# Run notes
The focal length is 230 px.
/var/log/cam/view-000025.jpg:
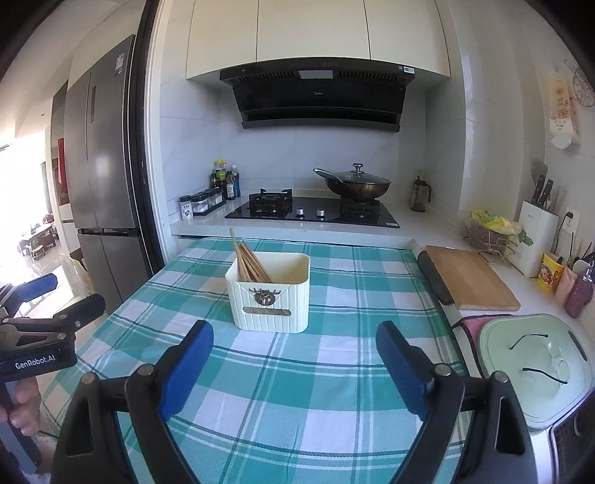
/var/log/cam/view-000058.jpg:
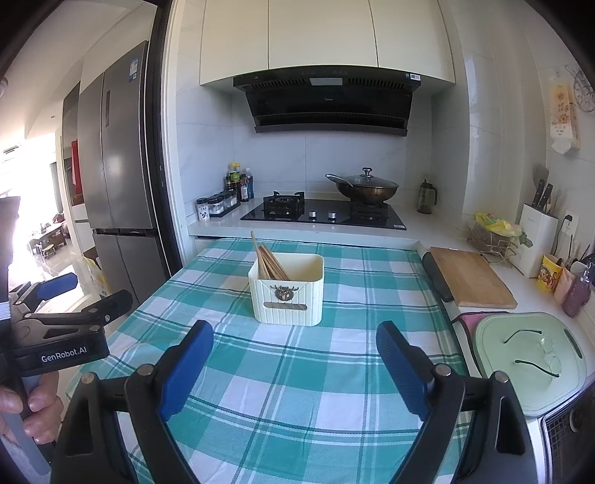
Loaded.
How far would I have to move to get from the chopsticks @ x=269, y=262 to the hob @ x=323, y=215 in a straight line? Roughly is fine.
roughly 60 cm
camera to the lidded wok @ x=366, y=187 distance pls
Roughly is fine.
Somewhere near 93 cm.
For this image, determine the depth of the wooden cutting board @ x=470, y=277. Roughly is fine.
About 51 cm.
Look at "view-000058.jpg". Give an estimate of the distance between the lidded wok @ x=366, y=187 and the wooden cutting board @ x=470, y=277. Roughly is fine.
It's about 59 cm.
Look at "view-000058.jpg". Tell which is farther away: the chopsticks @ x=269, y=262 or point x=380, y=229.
Farther: point x=380, y=229
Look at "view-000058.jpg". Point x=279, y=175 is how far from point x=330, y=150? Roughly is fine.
About 36 cm.
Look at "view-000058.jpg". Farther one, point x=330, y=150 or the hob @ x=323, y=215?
Point x=330, y=150.
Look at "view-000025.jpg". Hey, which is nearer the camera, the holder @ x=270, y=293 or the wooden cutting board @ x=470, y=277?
The holder is in front.
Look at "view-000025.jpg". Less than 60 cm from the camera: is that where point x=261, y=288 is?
yes
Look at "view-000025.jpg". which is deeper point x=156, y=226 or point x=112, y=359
The more distant is point x=156, y=226.
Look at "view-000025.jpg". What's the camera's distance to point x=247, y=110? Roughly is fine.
I'd estimate 105 cm.
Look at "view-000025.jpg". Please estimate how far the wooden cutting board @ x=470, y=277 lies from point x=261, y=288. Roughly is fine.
Around 54 cm, point to point.
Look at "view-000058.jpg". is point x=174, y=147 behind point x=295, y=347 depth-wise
yes
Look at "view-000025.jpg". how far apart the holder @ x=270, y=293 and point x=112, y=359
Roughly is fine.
They're about 39 cm apart.
